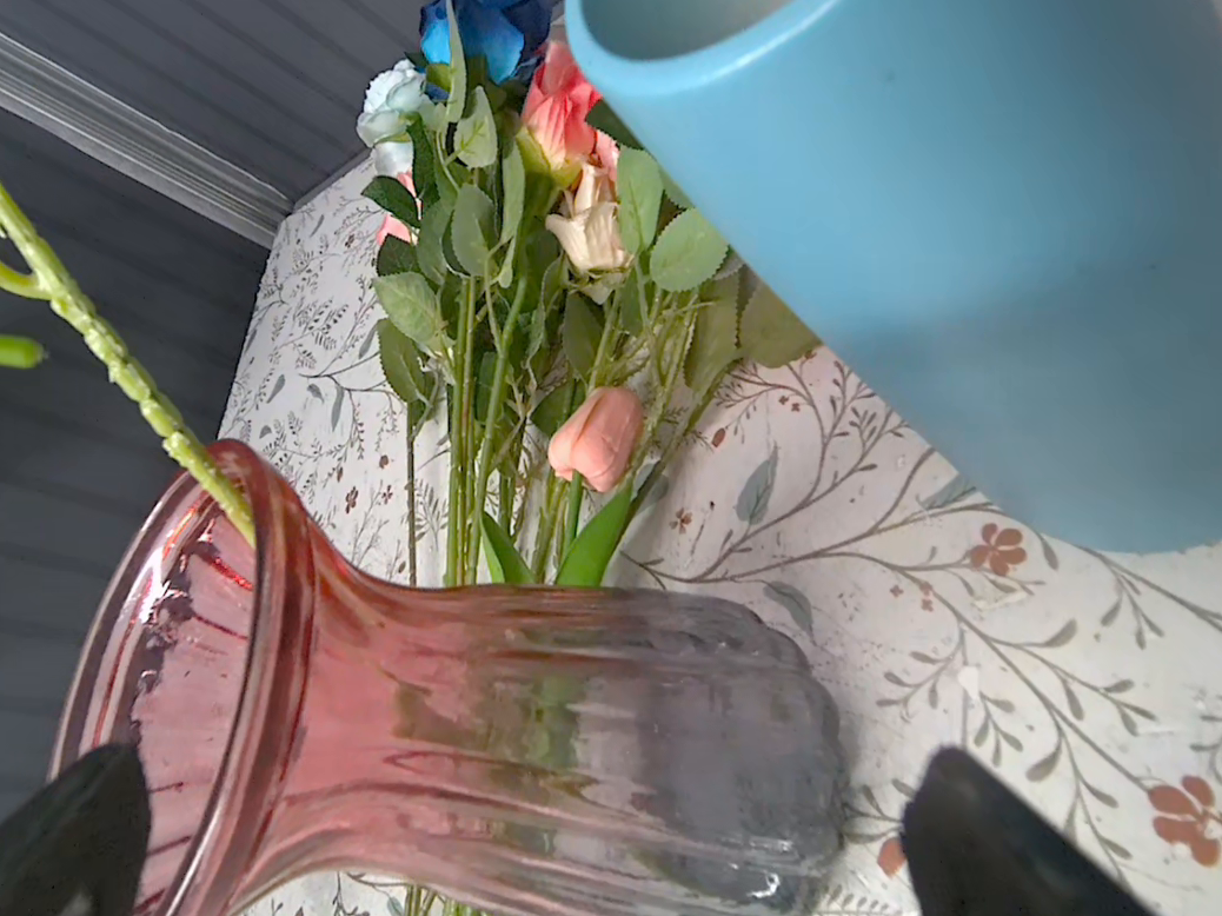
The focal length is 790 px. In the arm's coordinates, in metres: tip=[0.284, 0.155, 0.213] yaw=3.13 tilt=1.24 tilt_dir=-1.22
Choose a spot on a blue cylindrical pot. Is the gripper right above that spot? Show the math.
Blue cylindrical pot: at (968, 118)
Where the gripper would land: (1082, 892)
Gap right in the image ≈ 0.066 m, after correcting for the viewing angle (in raw pixels, the point is left of the landing spot)
Gap up in the image ≈ 0.071 m
Image right, in the arm's axes = (cos(yaw), sin(yaw)) = (cos(3.13), sin(3.13)) = (-1.000, 0.012)
Image up, in the arm's axes = (-sin(yaw), cos(yaw)) = (-0.012, -1.000)
Move = gap right × image right + gap up × image up = 0.066 × (-1.000, 0.012) + 0.071 × (-0.012, -1.000) = (-0.067, -0.070) m
New position = tip + move = (0.284, 0.155) + (-0.067, -0.070) = (0.217, 0.085) m
Distance to move = √((-0.067)² + (-0.070)²) = 0.097 m
Lined up (within 0.02 m)? 0.097 ≥ 0.02, so no
